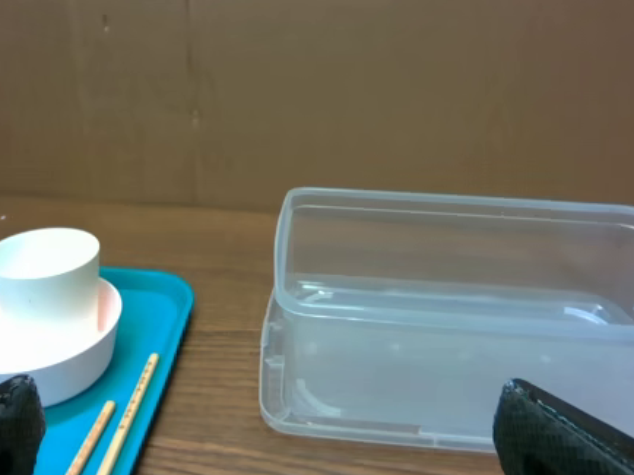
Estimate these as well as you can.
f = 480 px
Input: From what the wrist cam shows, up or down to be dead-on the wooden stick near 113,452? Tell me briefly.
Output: Down, in the camera frame.
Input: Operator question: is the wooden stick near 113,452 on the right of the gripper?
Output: no
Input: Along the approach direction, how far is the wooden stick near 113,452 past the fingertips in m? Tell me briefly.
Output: 0.132m along the approach axis.
